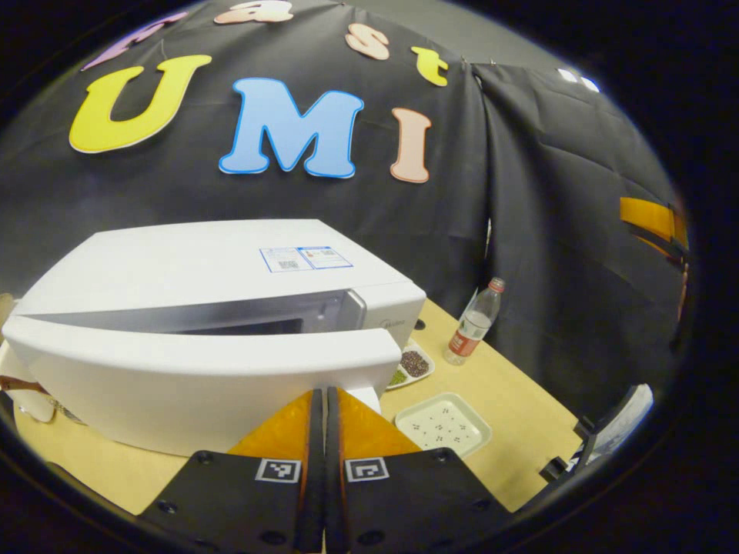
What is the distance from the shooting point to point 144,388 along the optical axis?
78mm

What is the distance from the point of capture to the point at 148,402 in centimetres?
8.2

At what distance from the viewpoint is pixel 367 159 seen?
0.64 m

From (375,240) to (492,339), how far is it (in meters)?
0.65

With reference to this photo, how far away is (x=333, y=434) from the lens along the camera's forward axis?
86 mm

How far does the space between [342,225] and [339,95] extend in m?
0.44

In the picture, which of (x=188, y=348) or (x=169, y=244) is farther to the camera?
(x=169, y=244)

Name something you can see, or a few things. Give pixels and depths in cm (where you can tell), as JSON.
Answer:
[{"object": "wooden table", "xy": [516, 401]}, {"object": "microwave oven", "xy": [217, 265], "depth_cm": 20.0}]

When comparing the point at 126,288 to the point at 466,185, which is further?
the point at 466,185

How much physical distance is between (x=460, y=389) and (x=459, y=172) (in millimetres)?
834

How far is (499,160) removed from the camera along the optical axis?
79.7 centimetres

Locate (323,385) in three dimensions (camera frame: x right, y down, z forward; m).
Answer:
(-0.024, 0.072, 0.128)

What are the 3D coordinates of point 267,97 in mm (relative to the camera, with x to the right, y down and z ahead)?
(-208, -484, 390)

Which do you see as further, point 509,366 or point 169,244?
point 509,366

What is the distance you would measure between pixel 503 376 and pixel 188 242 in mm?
692

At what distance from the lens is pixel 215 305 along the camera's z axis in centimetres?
15.0

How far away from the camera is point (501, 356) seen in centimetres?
57.1

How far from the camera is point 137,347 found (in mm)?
81
